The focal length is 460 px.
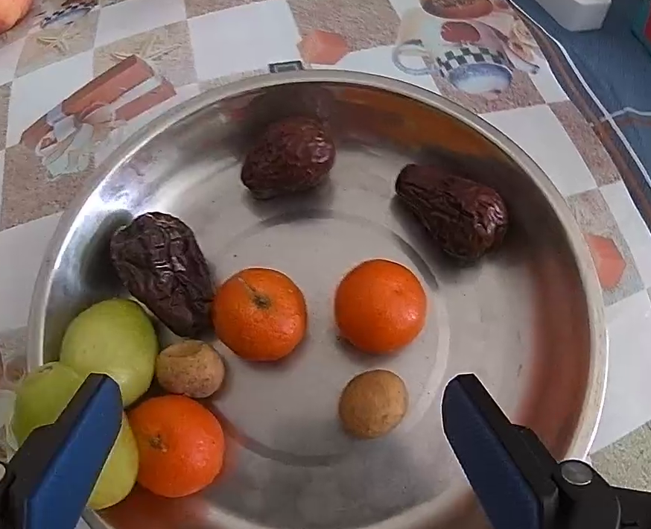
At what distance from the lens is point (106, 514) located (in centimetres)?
12.9

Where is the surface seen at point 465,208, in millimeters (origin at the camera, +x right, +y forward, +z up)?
(56, 178, 22)

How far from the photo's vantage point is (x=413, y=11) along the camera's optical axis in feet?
0.840

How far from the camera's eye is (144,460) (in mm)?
137

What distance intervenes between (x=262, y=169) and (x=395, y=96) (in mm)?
71

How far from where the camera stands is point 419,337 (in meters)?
0.188

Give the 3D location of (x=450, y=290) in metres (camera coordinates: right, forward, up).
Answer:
(0.055, 0.195, -0.011)

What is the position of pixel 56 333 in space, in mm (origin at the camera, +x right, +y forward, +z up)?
(-106, 159, -28)

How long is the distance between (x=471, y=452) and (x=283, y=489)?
0.094 m

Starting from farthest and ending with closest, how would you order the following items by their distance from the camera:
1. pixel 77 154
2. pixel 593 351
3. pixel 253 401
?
pixel 77 154, pixel 253 401, pixel 593 351

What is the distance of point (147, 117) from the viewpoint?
23.0 cm

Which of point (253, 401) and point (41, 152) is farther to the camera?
point (41, 152)

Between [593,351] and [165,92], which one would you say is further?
[165,92]

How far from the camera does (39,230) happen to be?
0.675 ft

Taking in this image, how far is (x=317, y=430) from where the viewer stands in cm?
17.2

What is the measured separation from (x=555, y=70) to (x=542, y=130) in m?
0.055

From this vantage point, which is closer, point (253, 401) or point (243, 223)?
point (253, 401)

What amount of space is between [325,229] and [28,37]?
11.07 inches

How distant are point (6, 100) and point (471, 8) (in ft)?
1.039

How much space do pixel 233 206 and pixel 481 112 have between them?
0.144m

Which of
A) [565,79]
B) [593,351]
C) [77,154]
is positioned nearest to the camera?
[593,351]

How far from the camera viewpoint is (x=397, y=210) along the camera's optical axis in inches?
8.29

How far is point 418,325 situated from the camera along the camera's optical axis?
166 mm
